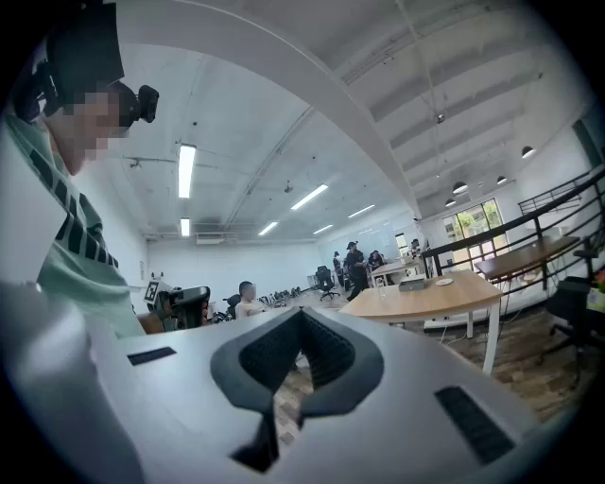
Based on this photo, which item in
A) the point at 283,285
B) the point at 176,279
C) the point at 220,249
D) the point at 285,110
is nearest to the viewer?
the point at 285,110

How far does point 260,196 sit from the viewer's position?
4145 millimetres

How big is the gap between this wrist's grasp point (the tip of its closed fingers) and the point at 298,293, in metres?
6.913

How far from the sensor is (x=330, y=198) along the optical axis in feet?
18.174

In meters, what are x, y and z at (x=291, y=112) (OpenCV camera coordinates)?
(-0.194, -1.945, 1.781)

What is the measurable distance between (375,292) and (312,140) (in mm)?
2904

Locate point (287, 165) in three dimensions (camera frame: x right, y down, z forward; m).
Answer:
(-0.390, -1.747, 3.188)

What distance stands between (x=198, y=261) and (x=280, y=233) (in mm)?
3632

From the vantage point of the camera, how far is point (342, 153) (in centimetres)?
315.4

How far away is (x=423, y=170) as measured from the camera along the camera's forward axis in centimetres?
418.5

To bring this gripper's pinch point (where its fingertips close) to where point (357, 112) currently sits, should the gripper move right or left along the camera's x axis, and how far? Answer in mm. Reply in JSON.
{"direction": "right", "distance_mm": 399}

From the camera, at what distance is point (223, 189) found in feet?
10.247

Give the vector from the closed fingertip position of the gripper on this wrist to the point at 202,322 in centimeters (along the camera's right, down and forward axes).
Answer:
(-25.1, 16.1, 18.2)

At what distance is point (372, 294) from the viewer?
1.379 m

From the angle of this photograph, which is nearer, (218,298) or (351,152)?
(351,152)

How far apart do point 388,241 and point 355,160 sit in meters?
3.691

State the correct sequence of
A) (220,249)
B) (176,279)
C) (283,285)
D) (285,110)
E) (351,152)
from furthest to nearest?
(283,285) → (220,249) → (176,279) → (351,152) → (285,110)

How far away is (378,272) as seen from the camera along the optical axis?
8.582ft

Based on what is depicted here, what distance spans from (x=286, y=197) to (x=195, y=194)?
272.4cm

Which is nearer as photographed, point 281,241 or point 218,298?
point 218,298

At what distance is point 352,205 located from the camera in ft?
21.211

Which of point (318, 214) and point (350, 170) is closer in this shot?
point (350, 170)

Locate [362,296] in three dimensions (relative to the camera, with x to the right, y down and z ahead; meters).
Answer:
(0.633, 0.624, 1.431)

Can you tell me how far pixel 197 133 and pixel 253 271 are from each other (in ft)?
16.471

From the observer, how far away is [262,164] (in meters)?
2.668

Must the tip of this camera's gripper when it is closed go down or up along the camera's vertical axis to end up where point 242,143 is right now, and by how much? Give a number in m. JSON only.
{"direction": "up", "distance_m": 1.711}

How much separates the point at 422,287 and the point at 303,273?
6420 mm
